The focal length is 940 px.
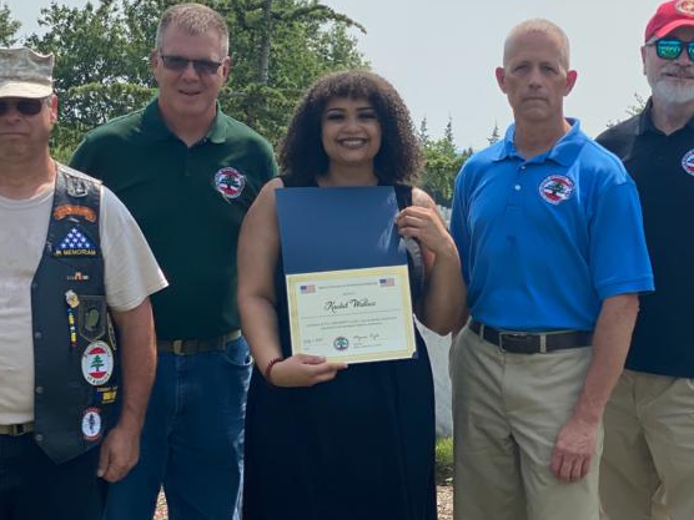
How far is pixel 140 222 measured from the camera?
3572 mm

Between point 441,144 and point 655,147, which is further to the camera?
point 441,144

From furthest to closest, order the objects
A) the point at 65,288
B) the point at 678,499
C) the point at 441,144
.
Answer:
the point at 441,144, the point at 678,499, the point at 65,288

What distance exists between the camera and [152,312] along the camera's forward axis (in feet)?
11.2

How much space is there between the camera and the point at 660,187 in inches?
136

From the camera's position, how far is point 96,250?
9.65ft

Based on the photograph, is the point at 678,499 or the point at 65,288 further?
the point at 678,499

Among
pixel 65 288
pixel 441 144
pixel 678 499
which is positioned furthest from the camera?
pixel 441 144

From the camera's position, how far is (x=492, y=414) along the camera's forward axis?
324 cm

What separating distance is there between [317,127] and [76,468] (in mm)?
1331

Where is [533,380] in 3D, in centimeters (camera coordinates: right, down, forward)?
(63, 41, 312)

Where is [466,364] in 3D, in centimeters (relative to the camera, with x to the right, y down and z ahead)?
(43, 37, 333)

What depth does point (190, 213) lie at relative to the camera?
141 inches

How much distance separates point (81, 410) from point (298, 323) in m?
0.71

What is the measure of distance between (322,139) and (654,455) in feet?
5.74

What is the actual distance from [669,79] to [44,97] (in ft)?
7.27

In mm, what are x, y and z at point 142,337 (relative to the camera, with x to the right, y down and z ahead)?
(-658, 250, 3029)

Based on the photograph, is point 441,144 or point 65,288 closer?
point 65,288

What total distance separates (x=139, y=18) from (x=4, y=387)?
8.06 meters

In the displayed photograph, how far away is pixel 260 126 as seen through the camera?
6.27m

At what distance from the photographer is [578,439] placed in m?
3.05

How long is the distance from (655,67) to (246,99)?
10.4 ft

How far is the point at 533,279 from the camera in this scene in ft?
10.2
